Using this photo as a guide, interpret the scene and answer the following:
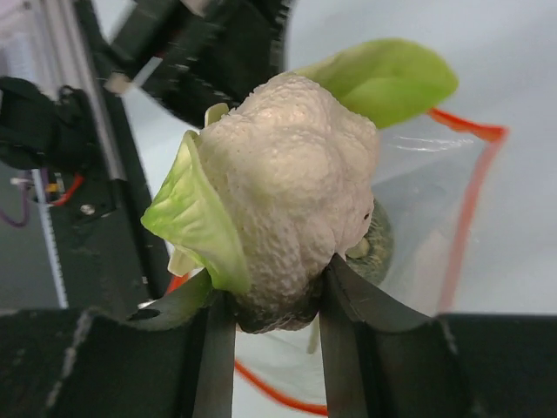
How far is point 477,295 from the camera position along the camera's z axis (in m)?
0.35

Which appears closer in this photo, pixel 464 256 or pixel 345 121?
pixel 345 121

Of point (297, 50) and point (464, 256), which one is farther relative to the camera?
point (297, 50)

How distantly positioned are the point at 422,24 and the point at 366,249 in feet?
0.94

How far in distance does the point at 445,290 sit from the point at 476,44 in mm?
290

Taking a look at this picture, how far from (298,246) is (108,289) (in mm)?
427

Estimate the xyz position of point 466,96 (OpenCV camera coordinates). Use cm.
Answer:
(21.8, -12.9, 39.4)

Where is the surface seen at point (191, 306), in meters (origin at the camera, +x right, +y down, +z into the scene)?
(-0.021, 0.024, 0.081)

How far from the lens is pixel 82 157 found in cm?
47.3

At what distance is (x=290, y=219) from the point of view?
0.337 feet

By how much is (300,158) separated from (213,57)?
7.8 centimetres

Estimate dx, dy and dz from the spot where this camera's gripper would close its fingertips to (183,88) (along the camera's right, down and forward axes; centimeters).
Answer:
(-4.5, -7.3, 1.2)

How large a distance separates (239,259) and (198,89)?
10.0 cm

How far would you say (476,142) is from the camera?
38.3cm

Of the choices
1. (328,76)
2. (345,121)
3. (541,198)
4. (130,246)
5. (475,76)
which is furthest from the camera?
(130,246)

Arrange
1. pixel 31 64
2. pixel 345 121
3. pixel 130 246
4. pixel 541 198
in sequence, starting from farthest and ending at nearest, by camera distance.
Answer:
pixel 31 64 → pixel 130 246 → pixel 541 198 → pixel 345 121

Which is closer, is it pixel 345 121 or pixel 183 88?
pixel 345 121

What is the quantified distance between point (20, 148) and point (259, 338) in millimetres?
347

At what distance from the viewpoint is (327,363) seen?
0.11 m

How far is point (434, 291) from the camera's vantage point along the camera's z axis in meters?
0.36

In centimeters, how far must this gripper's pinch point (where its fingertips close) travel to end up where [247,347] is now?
29.5

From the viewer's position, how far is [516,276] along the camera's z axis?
350 millimetres

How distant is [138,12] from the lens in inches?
4.95

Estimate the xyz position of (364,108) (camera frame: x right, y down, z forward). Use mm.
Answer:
(41, -48, 167)

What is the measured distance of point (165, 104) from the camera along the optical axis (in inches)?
6.66

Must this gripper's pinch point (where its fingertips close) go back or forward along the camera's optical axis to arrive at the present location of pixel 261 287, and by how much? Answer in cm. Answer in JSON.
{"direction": "back", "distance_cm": 4.8}

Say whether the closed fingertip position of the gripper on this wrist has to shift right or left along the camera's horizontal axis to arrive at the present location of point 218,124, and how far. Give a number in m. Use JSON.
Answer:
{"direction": "left", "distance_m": 0.019}
